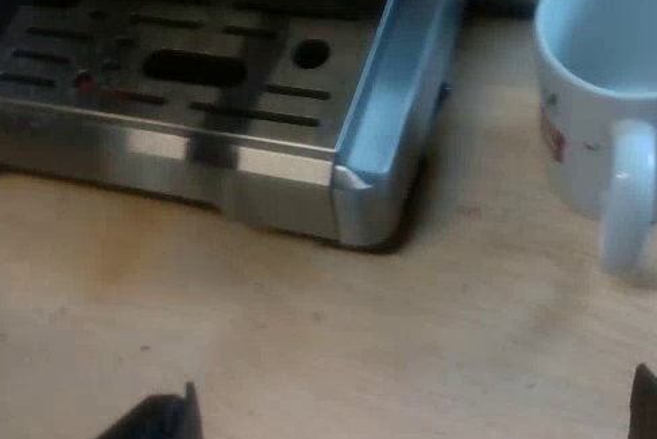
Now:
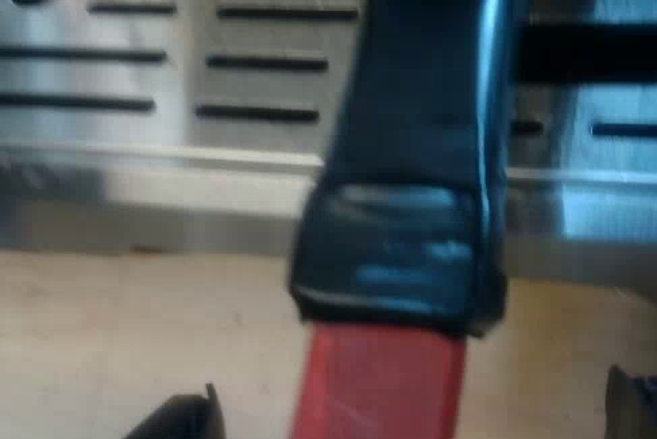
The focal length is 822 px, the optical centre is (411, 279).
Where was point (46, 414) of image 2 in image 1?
out of view
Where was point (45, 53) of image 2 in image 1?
out of view
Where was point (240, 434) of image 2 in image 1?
[11, 269]
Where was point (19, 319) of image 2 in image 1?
out of view
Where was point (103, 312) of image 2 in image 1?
out of view
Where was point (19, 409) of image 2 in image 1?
out of view
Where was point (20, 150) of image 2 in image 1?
out of view
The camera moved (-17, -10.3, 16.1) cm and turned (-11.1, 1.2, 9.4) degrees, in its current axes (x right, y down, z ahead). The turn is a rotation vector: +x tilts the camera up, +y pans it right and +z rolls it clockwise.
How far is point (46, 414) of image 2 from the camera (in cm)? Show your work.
In image 1: out of view, so can't triangulate
Depth ≈ 28.1 cm
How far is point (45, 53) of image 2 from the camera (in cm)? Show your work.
In image 1: out of view, so can't triangulate
Depth ≈ 25.0 cm
